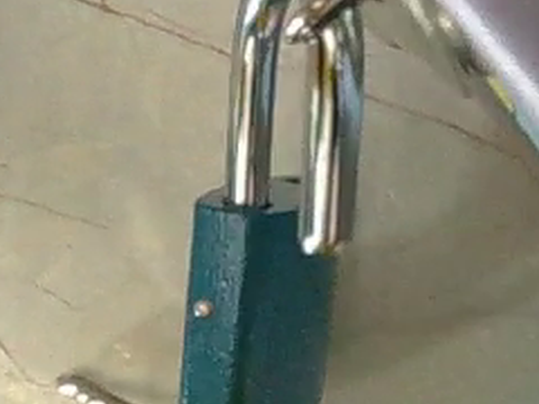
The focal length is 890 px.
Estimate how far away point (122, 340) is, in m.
0.116
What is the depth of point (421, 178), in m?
0.105
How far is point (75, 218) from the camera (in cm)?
11.7
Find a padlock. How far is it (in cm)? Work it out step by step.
Position in the image: (268, 236)
Edge pixels: (216, 189), (353, 215)
Size in the image = √((353 − 216)² + (215 − 189)²) = 139 px
True size ≈ 1.4 cm
Distance from the camera = focal length × true size / size in the image = 890 × 1.4 / 139 = 9.0 cm
